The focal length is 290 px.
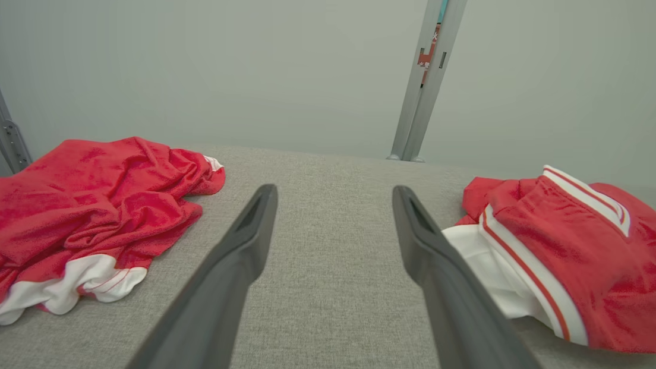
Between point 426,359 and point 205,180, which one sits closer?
point 426,359

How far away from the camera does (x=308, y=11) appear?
57.8 centimetres

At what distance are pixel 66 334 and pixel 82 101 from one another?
2.315ft

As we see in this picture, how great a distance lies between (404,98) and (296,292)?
578 millimetres

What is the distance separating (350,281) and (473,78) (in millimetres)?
619

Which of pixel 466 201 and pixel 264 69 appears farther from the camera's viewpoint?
pixel 264 69

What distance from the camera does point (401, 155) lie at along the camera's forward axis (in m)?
0.757

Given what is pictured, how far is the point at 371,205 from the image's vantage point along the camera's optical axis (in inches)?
12.51

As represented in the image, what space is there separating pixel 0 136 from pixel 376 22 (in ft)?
3.112

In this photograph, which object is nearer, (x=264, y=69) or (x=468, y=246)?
(x=468, y=246)

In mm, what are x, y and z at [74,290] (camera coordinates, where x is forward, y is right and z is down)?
(184, -167, 70)

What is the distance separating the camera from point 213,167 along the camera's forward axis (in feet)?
1.115

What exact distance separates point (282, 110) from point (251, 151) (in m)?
0.300

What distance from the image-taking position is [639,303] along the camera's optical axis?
0.180 meters

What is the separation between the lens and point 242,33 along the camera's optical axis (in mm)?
597

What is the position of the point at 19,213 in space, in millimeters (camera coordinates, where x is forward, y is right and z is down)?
(195, -219, 21)

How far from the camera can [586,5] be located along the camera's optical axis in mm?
575

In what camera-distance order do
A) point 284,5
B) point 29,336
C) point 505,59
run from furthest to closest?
1. point 505,59
2. point 284,5
3. point 29,336

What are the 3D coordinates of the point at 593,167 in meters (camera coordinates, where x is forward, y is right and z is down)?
(0.777, 0.726, -0.047)

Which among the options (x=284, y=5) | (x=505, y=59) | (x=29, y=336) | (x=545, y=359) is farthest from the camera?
(x=505, y=59)

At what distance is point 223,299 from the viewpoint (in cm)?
6.7

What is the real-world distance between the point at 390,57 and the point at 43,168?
606mm

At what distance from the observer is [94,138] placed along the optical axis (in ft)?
2.324
